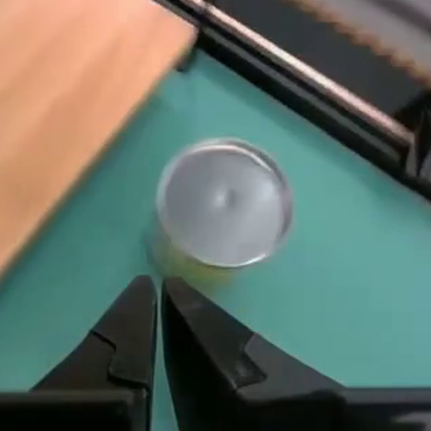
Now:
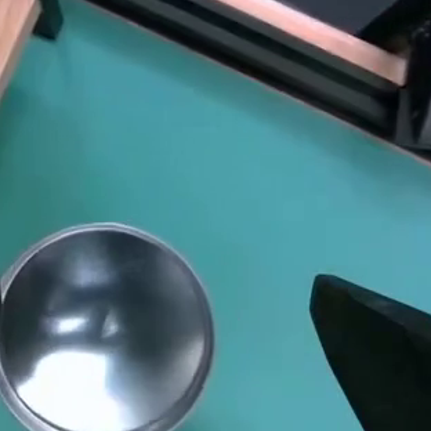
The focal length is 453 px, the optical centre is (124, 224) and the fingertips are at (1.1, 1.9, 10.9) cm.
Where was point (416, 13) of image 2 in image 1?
[425, 102]
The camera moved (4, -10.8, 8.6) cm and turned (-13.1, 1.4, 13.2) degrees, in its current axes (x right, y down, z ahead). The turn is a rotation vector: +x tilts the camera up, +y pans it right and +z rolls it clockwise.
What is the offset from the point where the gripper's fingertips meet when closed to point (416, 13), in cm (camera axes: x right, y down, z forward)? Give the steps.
Match in image 1: (425, 102)
Lens distortion: small
Without the rotation = (425, 102) rotated by (13.1, -1.4, -13.2) degrees = (391, -89)
Shift in y = -89 - 13 = -102 px
Pixels from centre = -89 - 224 = -313 px
Depth = (focal length * move down - pixels from centre * move ahead) / shift = (453 * (-10.8) - (-313) * 8.6) / (-102) = (-4892.4 - (-2691.8)) / (-102) = -2200.6 / (-102) = 21.6 cm
Right of the camera ≈ 14.1 cm
Down from the camera ≈ -10.2 cm
Offset = (right, down, depth) - fingertips = (14.1, -10.2, 21.6) - (1.1, 1.9, 10.9) = (13.0, -12.1, 10.7) cm
Would the fingertips close on that exact spot? no
